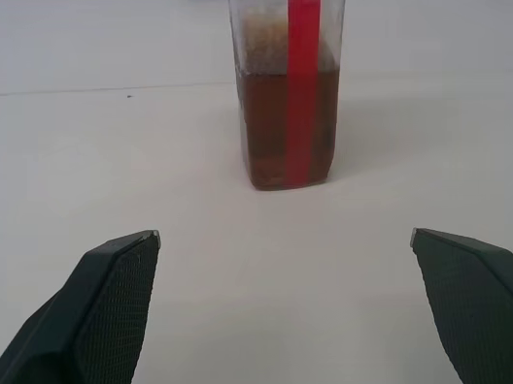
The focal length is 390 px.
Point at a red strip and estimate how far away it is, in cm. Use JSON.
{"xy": [301, 57], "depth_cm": 15.5}
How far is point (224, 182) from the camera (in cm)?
19.9
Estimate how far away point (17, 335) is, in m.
0.061
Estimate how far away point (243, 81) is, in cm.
16.2
